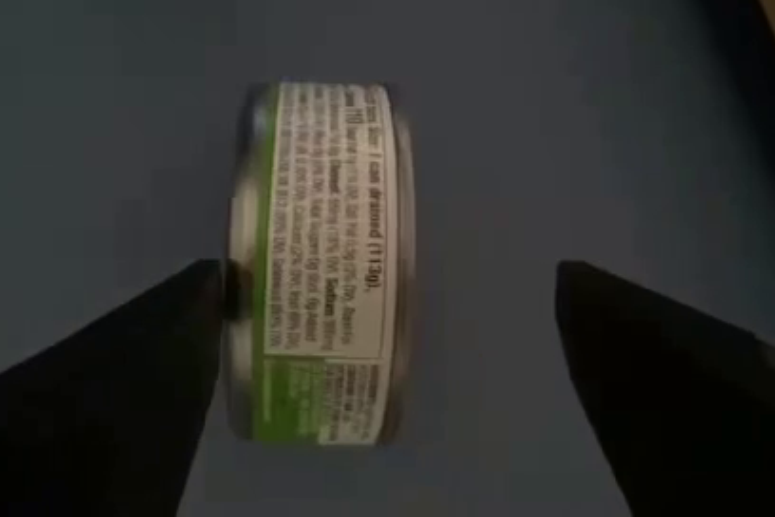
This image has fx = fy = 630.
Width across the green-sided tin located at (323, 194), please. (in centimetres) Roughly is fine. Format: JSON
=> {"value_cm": 3}
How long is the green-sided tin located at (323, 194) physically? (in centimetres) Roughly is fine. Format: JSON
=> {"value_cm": 7}
